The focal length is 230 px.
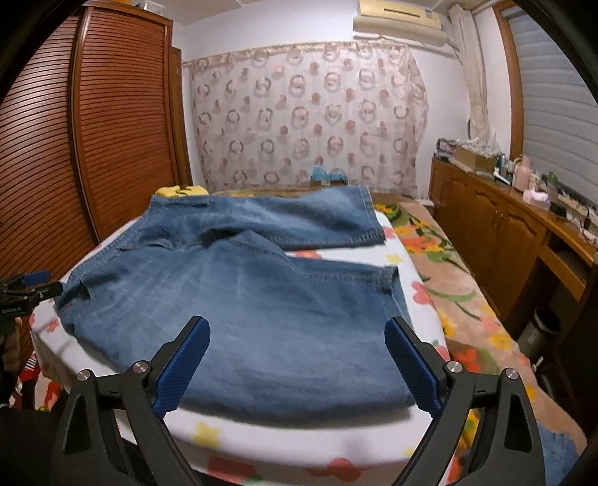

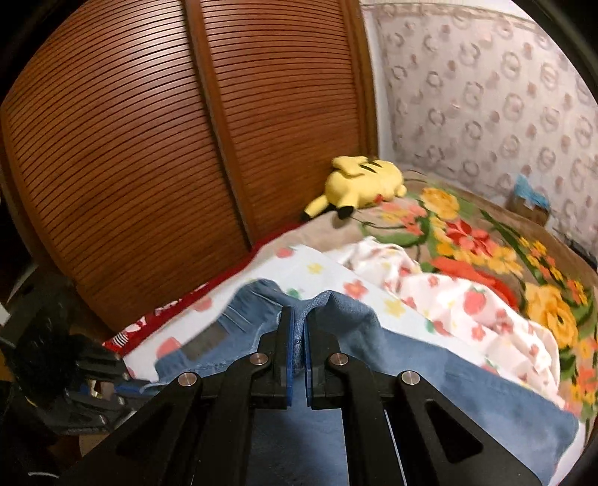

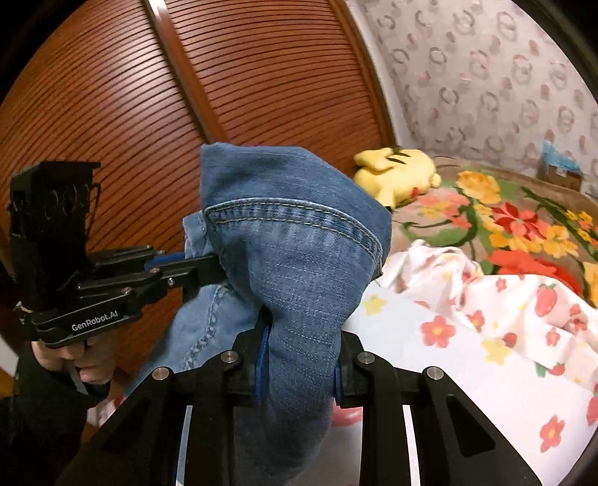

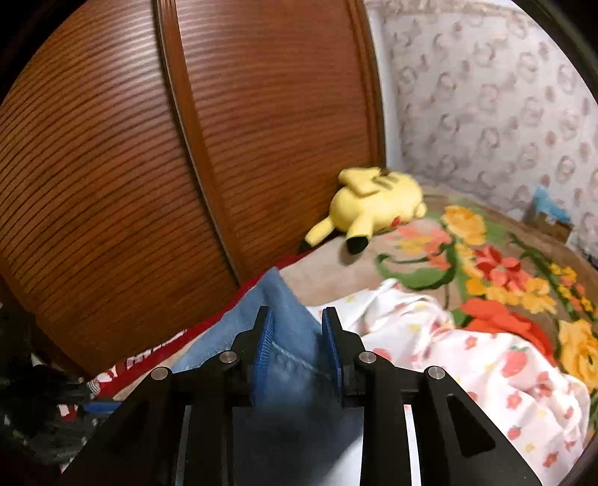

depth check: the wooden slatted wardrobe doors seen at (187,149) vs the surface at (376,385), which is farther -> the wooden slatted wardrobe doors seen at (187,149)
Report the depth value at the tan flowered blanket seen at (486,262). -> approximately 1.9 feet
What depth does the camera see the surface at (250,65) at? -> approximately 1.4 feet
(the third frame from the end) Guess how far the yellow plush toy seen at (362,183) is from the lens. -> approximately 2.9 feet
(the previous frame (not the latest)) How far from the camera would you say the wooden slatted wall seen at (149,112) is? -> approximately 1.4 feet
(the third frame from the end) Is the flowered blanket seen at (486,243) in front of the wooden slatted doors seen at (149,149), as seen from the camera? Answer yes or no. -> no
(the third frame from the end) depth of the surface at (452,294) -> approximately 1.8 feet
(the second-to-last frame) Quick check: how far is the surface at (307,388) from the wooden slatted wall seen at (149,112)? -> approximately 2.1 feet
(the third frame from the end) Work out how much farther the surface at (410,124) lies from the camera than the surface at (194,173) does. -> approximately 3.0 feet
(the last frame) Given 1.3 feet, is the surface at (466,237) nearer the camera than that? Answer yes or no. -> no
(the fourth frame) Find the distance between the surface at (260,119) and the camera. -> approximately 1.7 feet
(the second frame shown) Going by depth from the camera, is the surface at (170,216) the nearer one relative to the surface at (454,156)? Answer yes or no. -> yes
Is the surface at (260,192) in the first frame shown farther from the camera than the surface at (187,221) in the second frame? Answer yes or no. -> yes
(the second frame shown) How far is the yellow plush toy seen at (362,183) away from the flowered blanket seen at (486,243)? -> approximately 1.9 feet
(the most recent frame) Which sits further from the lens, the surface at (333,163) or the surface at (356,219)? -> the surface at (333,163)
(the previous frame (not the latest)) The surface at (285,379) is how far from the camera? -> approximately 0.3 feet
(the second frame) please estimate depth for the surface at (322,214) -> approximately 3.2 feet
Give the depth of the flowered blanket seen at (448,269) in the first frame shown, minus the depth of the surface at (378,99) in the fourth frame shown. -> -0.7 feet
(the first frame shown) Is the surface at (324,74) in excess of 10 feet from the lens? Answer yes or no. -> no
